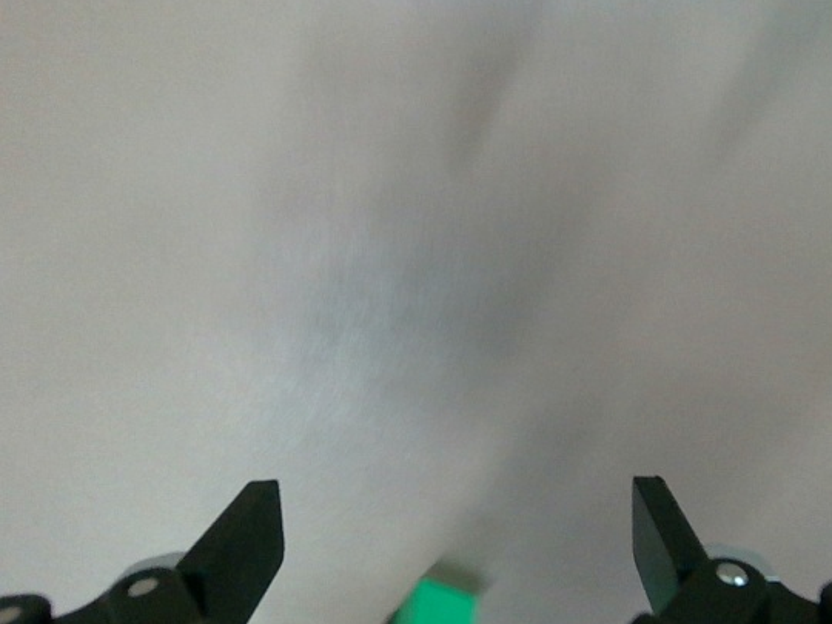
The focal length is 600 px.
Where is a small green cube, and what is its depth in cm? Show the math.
Location: (439, 610)
Edges: (401, 607), (475, 607)
Size in pixels = 475 − 401 = 74 px
True size ≈ 4.2 cm
Depth = focal length × true size ÷ size in pixels = 600 × 4.2 ÷ 74 = 34.1 cm
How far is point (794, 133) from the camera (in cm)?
22.3
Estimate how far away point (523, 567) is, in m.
0.33
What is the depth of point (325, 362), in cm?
27.6
